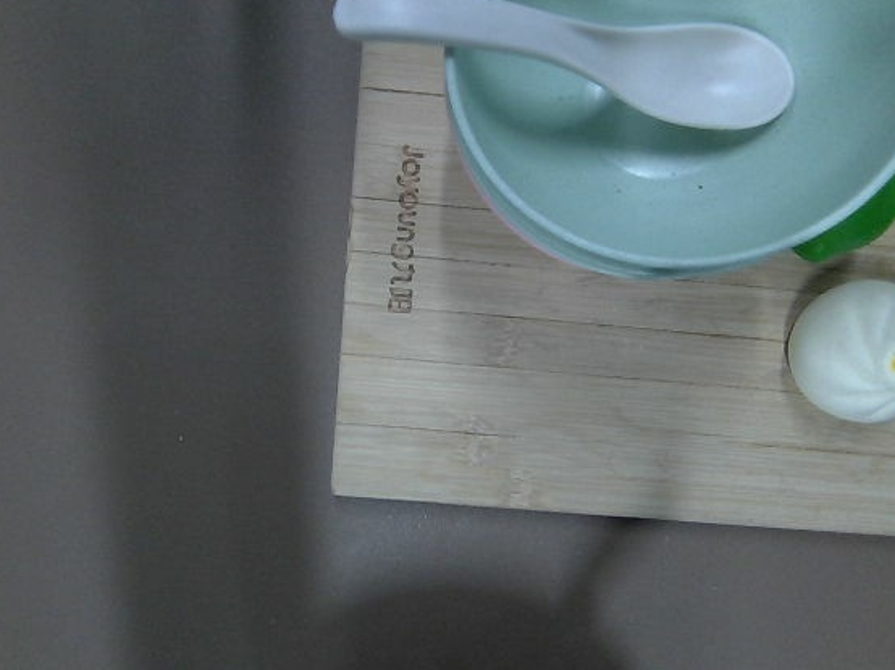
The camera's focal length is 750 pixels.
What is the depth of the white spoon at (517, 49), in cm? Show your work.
True size ≈ 15.0 cm
Edge pixels: (336, 24), (793, 87)
Size in the image = √((793 − 336)² + (87 − 24)²) = 461 px
Depth = focal length × true size ÷ size in the image = 750 × 15.0 ÷ 461 = 24.4 cm
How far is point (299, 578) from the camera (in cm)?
34.7
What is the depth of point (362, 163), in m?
0.313
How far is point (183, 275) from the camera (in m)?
0.328
